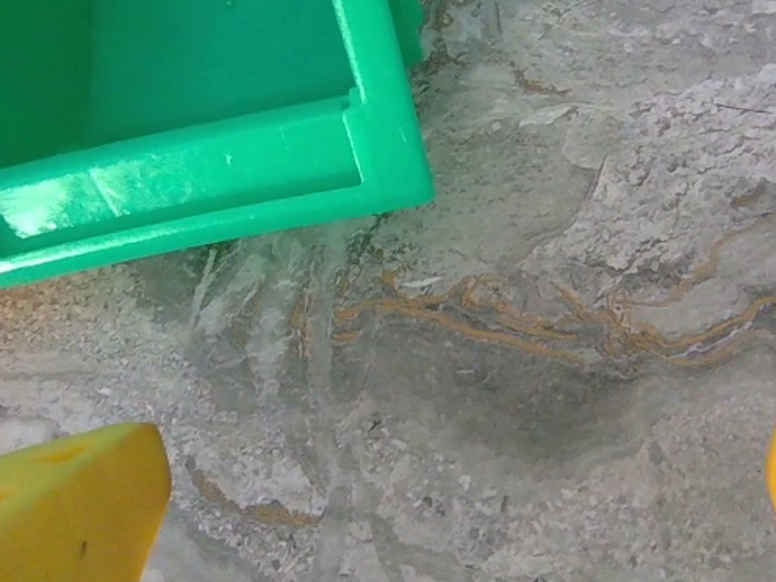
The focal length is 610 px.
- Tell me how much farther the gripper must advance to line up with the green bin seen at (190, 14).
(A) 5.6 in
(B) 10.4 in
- A
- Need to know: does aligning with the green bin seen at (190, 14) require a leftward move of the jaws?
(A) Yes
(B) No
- A
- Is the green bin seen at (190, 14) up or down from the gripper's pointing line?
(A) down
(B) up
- B
